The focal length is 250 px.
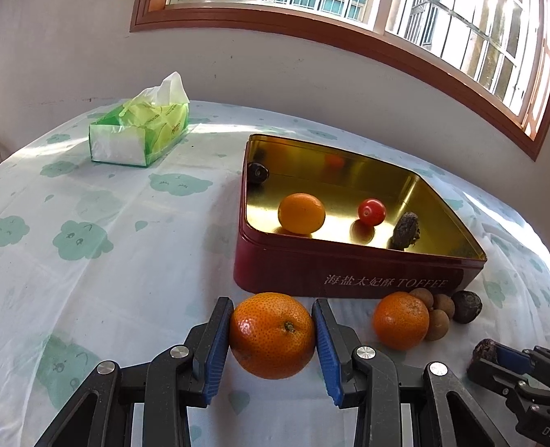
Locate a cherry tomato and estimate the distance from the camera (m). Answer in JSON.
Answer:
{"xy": [371, 210], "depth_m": 0.246}

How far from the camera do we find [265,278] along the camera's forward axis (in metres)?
0.155

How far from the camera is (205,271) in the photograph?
17.0 cm

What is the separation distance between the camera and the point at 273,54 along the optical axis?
1.917 feet

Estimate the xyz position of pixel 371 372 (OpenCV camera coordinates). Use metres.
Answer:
(0.031, 0.047, 0.065)

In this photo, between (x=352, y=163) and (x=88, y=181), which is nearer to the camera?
(x=88, y=181)

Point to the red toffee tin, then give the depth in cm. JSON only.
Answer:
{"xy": [352, 273], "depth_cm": 15.9}

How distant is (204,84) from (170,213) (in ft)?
2.004

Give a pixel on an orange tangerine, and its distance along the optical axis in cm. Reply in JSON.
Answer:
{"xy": [272, 336], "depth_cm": 9.3}

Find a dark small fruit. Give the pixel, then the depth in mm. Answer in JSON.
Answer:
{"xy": [257, 173], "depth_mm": 266}

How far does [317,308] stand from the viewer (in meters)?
0.108

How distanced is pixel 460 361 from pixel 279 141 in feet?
0.941

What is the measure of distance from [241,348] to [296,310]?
2.9cm

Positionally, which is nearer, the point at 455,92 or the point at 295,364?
the point at 295,364

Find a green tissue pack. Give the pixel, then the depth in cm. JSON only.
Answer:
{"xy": [140, 136], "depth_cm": 24.5}

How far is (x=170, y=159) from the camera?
289 millimetres

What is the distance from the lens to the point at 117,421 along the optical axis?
0.143ft

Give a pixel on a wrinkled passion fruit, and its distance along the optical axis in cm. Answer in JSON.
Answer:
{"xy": [406, 230], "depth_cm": 22.3}

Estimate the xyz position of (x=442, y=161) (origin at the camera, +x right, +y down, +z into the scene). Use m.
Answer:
(0.553, -0.212, 0.680)

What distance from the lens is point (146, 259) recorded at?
0.165 metres

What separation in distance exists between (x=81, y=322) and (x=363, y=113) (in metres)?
0.757

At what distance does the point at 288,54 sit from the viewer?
0.580 meters

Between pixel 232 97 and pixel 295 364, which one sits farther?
pixel 232 97
